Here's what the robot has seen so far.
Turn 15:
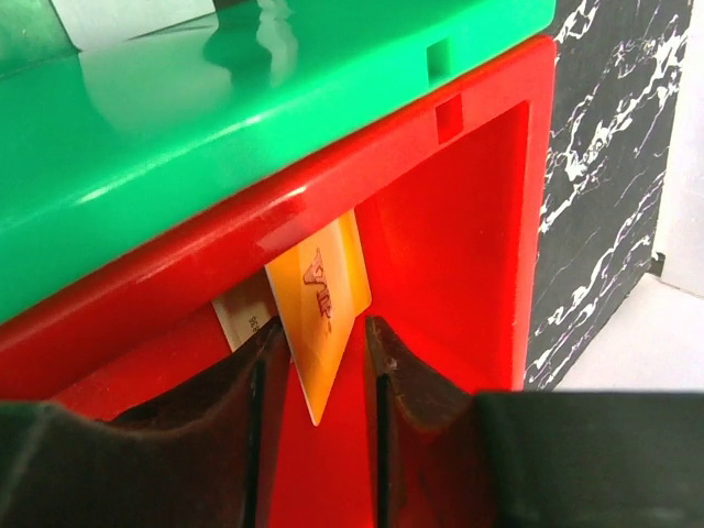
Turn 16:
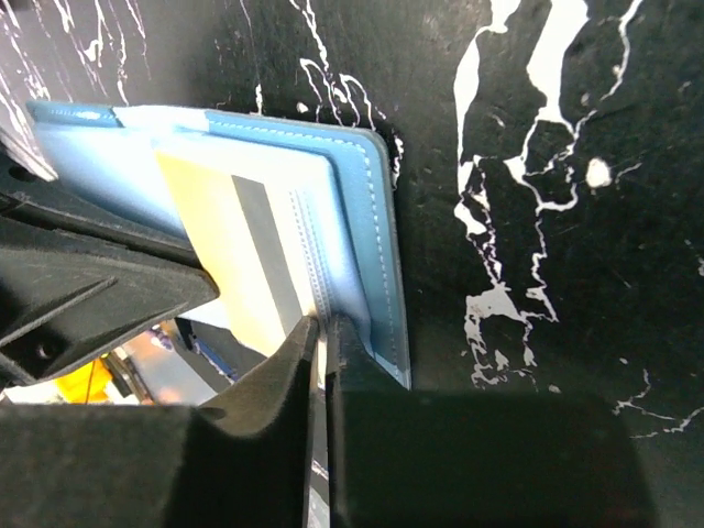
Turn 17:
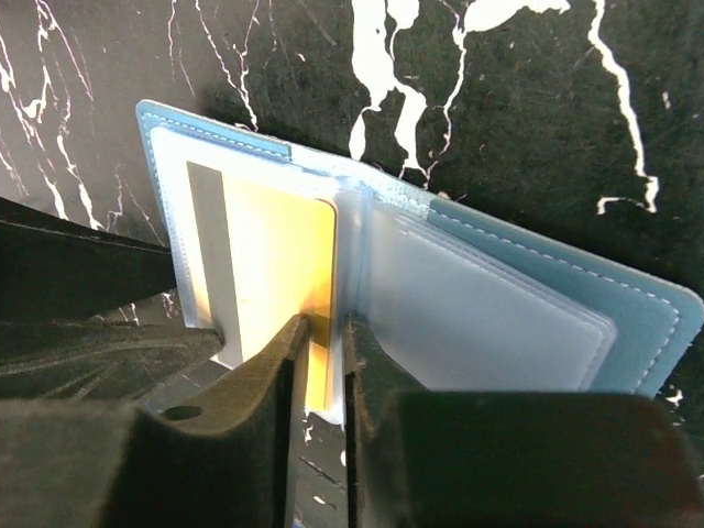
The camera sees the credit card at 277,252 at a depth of 5.6 inches.
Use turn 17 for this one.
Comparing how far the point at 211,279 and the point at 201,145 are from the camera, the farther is the point at 211,279.
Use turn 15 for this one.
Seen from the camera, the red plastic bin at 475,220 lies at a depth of 5.1 inches.
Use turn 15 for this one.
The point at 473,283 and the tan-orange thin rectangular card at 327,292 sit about 1.9 inches from each other.
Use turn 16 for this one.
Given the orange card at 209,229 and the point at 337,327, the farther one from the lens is the orange card at 209,229.
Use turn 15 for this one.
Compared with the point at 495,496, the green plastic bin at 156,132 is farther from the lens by 0.9 inches.
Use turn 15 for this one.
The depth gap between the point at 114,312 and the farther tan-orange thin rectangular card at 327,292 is 4.1 inches.
